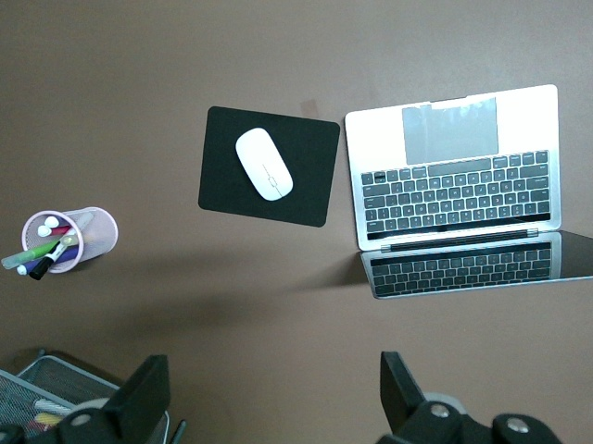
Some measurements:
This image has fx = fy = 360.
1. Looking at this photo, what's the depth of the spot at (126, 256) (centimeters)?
59.6 centimeters
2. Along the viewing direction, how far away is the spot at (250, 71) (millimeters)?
541 millimeters
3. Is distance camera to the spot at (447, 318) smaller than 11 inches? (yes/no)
no
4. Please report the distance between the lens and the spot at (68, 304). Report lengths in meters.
0.617 meters
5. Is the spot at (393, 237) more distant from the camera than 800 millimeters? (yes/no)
no
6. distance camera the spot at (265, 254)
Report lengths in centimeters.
57.7 centimeters
